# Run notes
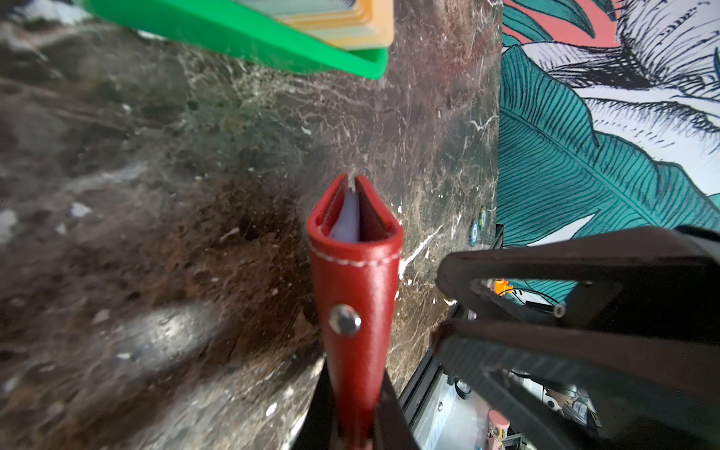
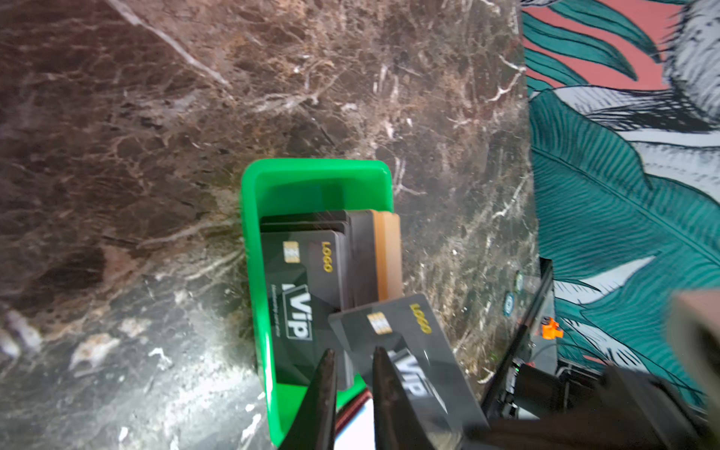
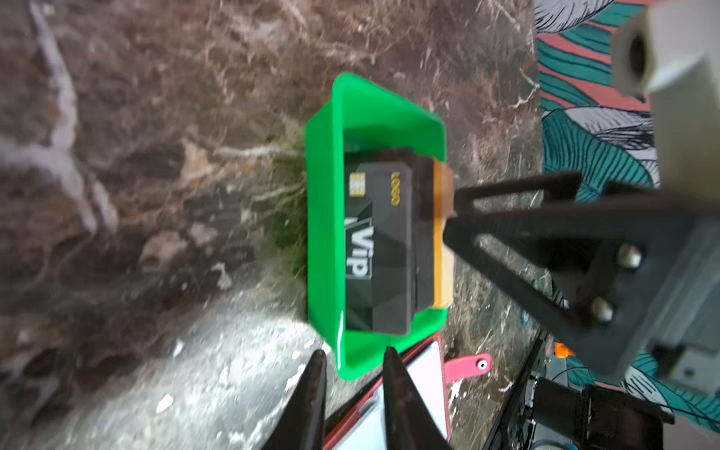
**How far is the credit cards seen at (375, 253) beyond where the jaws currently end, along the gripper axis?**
I'd say 51 millimetres.

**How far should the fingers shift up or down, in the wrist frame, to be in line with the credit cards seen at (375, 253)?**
The credit cards seen at (375, 253) are 11 millimetres up.

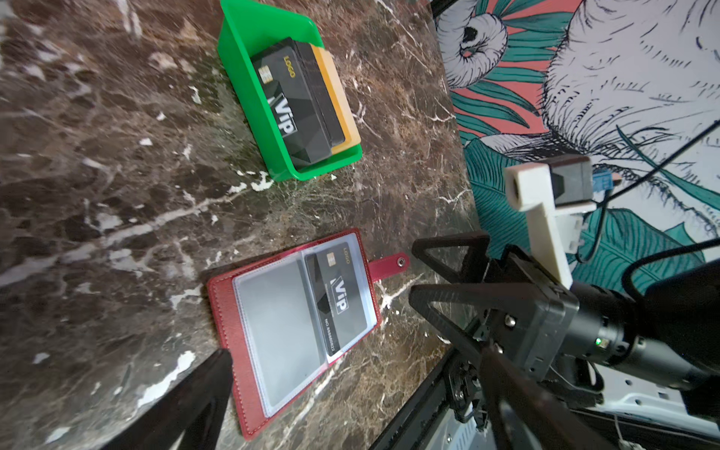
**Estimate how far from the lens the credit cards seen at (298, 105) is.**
Roughly 209 millimetres.

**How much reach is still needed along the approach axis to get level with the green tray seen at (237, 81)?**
About 163 millimetres along the axis.

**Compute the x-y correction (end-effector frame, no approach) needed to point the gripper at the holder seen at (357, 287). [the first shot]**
1 millimetre to the right and 52 millimetres up in the tool frame.

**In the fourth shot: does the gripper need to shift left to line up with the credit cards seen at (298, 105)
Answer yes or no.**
Yes

